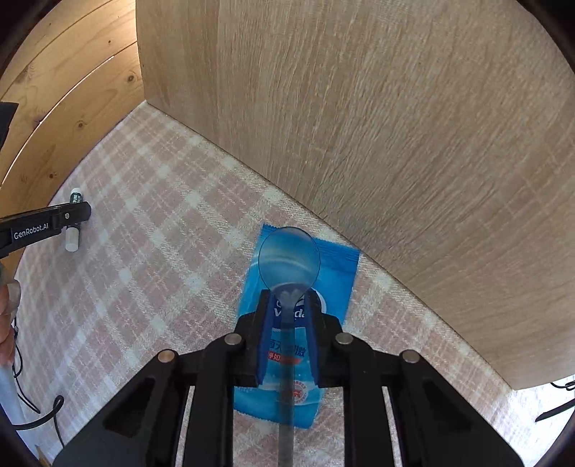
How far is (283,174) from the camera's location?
150mm

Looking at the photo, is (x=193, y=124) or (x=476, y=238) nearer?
(x=476, y=238)

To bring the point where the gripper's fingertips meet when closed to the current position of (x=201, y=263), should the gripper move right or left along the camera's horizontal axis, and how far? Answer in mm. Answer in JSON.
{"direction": "left", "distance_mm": 51}

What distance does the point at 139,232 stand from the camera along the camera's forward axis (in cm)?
12.6

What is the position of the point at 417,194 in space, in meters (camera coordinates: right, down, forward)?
(0.066, -0.023, 0.098)

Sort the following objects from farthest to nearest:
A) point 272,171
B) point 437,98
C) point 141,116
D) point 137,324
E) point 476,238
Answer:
point 141,116, point 272,171, point 137,324, point 476,238, point 437,98

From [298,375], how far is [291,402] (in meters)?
0.015

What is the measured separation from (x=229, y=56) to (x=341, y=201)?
0.126 meters

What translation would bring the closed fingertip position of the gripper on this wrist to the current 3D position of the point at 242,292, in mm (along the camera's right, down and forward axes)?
(-25, -8, -15)

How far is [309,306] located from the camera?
0.099 metres

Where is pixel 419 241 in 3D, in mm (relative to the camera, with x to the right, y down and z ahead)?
(77, 2, 114)

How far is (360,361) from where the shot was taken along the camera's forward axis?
6.2 cm

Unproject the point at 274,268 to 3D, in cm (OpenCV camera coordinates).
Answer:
(-0.7, 1.5, 11.3)

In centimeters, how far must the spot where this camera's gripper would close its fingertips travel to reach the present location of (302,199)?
6.7

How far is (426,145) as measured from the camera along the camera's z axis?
0.079 meters

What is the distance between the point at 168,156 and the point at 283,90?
0.342 feet

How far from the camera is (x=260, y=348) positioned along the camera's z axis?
71 millimetres

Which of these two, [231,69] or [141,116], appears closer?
[231,69]

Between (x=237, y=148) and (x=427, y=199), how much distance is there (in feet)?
0.456

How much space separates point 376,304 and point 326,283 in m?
0.032

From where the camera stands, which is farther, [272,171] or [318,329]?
[272,171]

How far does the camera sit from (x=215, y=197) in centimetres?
13.5

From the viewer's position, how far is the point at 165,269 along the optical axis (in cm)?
11.8

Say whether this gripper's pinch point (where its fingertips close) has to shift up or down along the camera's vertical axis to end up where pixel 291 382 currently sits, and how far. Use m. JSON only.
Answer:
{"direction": "down", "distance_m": 0.035}

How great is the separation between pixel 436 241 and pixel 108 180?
0.254m

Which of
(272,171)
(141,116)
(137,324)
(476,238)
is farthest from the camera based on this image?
(141,116)

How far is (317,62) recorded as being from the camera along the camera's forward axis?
83mm
